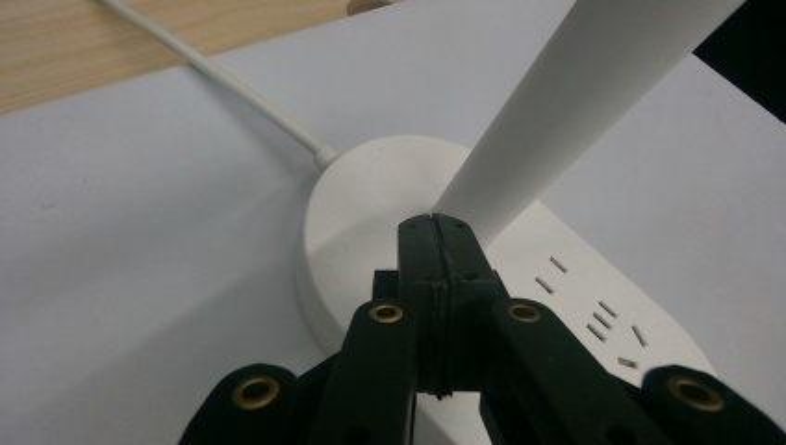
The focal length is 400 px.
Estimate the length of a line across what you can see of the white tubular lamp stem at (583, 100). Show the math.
True size ≈ 1.8 cm
Endpoints: (539, 54), (608, 126)
Size in the image = √((608 − 539)² + (126 − 54)²) = 100 px
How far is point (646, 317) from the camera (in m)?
0.15
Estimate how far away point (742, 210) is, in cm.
26.1
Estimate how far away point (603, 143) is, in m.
0.25
